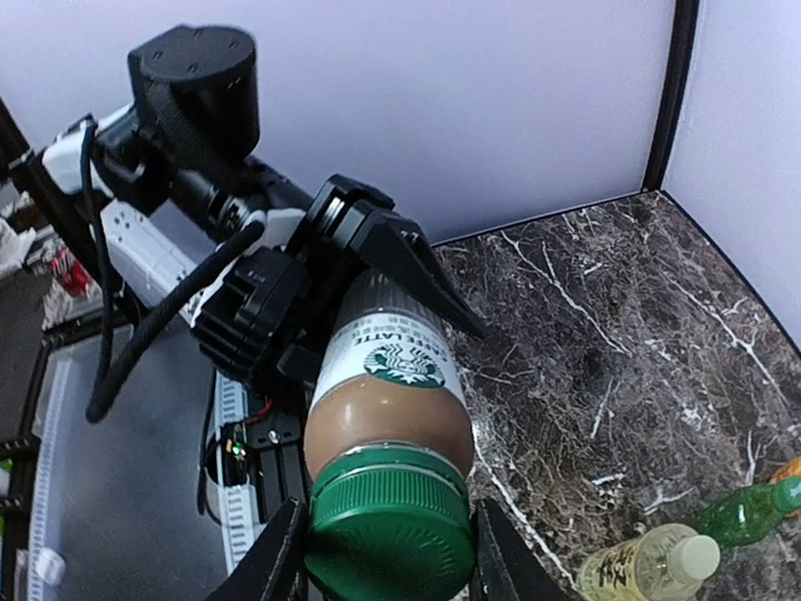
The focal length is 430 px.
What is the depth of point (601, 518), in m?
0.38
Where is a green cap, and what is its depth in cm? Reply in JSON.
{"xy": [391, 537], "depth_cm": 8.0}
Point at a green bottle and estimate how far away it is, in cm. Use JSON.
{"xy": [732, 529], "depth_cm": 27.6}
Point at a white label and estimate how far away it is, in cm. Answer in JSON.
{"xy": [393, 347], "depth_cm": 13.3}
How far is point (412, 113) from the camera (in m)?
0.54
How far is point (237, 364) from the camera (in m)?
0.13
